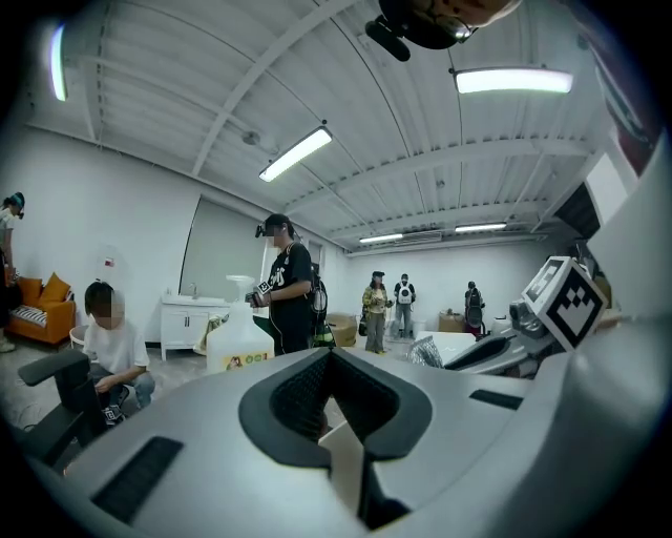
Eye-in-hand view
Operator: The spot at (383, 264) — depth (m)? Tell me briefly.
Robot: Somewhere near 4.77 meters.
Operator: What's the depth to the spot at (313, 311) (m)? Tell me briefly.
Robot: Somewhere near 1.06 meters.
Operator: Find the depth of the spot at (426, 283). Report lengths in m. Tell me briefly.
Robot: Depth: 4.00 meters.
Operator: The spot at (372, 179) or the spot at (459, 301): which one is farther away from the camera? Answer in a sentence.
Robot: The spot at (459, 301) is farther.
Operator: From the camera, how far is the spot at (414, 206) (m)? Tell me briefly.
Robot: Depth: 2.91 meters.
